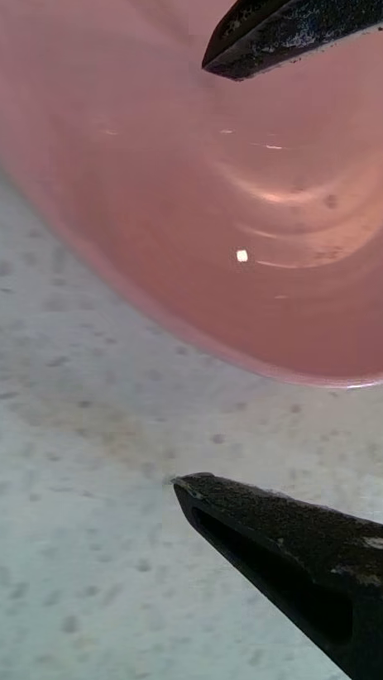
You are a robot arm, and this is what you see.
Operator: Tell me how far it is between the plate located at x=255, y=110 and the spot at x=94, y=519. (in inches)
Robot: about 4.6 in
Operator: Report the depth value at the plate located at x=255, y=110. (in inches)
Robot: about 5.9 in
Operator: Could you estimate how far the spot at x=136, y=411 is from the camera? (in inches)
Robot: about 5.3 in
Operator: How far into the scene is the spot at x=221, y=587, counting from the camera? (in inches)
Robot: about 5.6 in
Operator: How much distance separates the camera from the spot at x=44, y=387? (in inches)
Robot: about 4.9 in
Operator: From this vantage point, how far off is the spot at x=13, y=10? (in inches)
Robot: about 4.6 in
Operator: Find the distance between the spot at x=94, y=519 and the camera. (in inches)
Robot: about 5.0 in
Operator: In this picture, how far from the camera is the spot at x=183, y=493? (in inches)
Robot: about 4.7 in
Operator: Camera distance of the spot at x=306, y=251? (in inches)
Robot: about 6.2 in
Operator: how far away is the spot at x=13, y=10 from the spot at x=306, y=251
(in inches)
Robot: about 3.7 in
